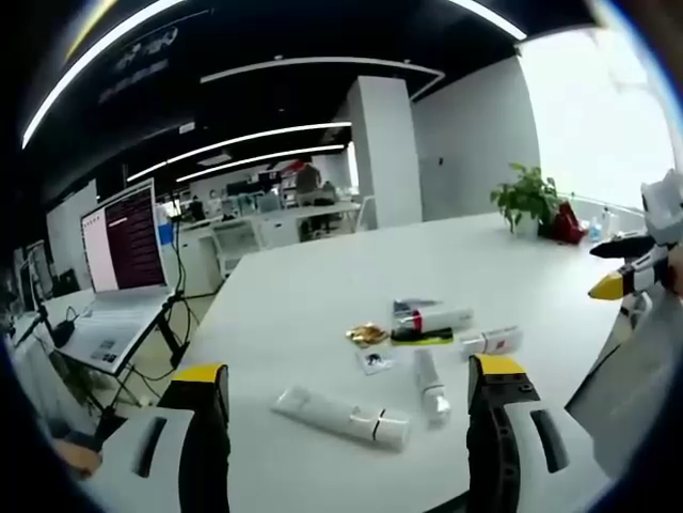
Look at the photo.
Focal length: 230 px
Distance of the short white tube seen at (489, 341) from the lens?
In camera coordinates, the short white tube seen at (489, 341) has a depth of 30.0 cm.
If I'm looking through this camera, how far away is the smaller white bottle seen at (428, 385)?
The distance from the camera to the smaller white bottle seen at (428, 385) is 25.1 cm.
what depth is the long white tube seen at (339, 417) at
As far as I can tell, the long white tube seen at (339, 417) is 23.4 cm from the camera.
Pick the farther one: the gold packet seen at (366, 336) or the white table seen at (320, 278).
As for the gold packet seen at (366, 336) and the white table seen at (320, 278), the farther away is the white table.
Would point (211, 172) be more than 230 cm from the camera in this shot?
yes
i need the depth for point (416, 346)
The camera sees point (416, 346) at a depth of 36.6 cm.
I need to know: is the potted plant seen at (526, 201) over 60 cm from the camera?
yes
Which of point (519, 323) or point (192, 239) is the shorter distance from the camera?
The nearer to the camera, of point (519, 323) and point (192, 239), is point (519, 323).
